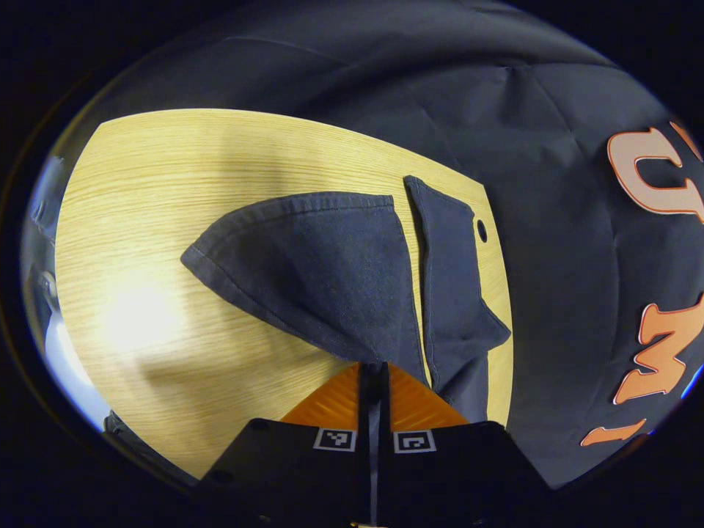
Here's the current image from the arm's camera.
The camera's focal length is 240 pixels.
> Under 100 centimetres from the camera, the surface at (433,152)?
yes
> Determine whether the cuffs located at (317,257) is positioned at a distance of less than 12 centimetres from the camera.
no
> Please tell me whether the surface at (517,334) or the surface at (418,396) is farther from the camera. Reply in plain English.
As for the surface at (517,334) and the surface at (418,396), the farther away is the surface at (517,334).
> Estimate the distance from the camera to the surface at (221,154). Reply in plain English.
The surface at (221,154) is at a depth of 15.8 centimetres.
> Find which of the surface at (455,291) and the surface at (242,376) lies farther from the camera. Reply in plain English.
Of the surface at (455,291) and the surface at (242,376), the camera is farther from the surface at (455,291).
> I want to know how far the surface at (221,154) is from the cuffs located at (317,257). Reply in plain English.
Straight-line distance, the surface at (221,154) to the cuffs located at (317,257): 13.6 centimetres.
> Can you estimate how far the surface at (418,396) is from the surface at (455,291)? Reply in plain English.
As the crow flies, the surface at (455,291) to the surface at (418,396) is 28.0 centimetres.
